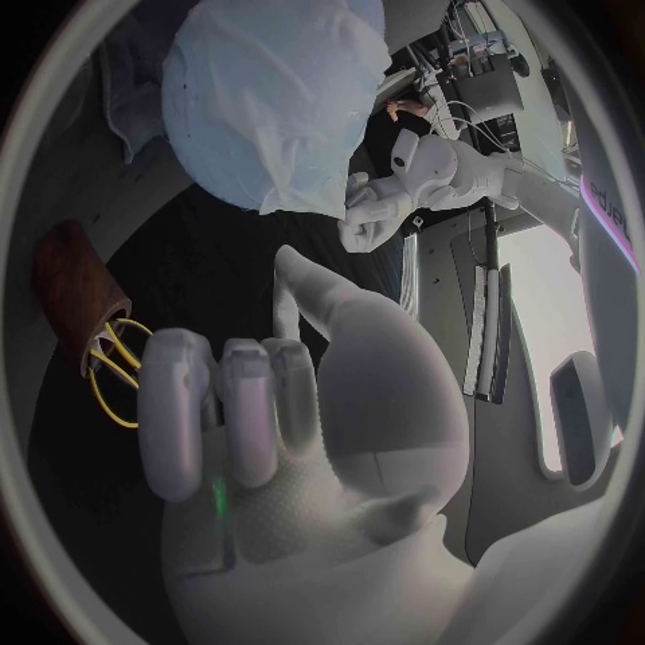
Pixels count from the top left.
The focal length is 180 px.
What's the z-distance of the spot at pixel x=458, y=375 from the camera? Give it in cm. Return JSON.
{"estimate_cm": 108.6}
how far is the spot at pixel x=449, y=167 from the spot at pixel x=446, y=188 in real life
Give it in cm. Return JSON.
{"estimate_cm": 2.8}
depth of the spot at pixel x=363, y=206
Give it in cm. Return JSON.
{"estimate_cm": 22.9}
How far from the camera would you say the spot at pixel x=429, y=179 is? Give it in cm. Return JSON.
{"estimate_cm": 19.1}
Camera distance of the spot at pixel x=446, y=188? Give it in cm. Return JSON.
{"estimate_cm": 19.3}
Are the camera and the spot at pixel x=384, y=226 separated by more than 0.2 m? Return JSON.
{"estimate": true}
